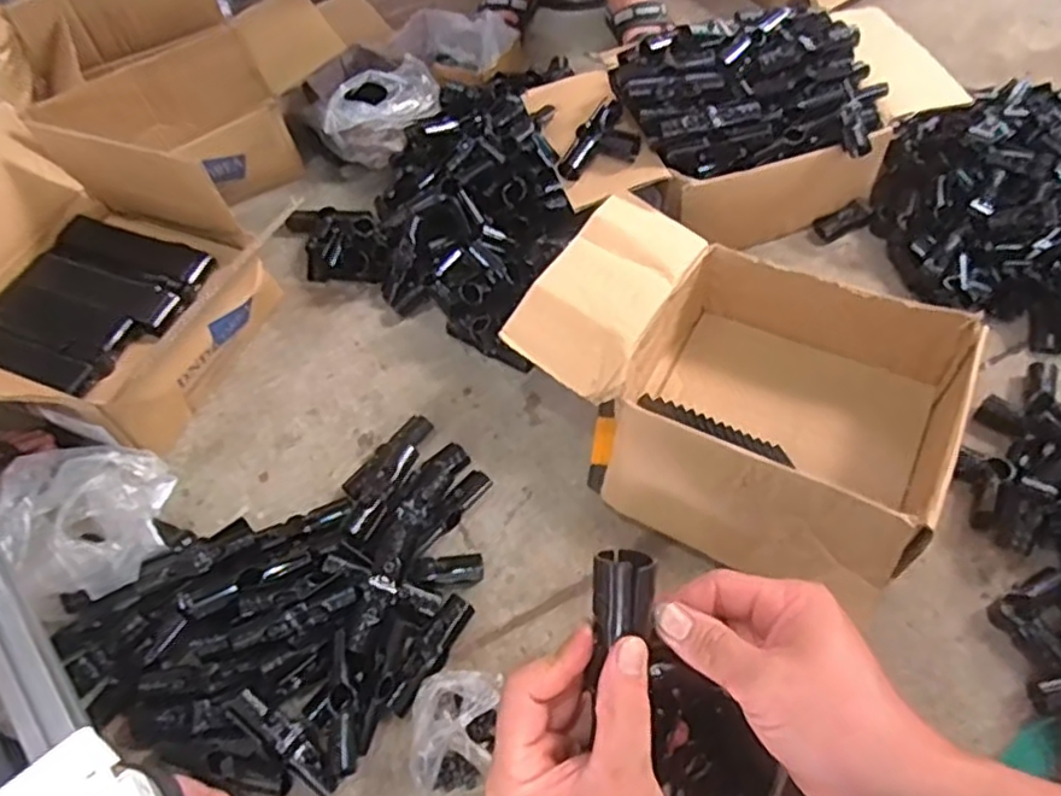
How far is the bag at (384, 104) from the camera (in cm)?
123.1
